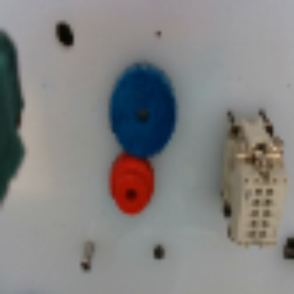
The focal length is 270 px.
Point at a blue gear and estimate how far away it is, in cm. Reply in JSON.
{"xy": [141, 106], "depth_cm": 26.5}
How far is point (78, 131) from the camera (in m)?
0.305
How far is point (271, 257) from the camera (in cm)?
35.0
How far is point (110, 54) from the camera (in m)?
0.274
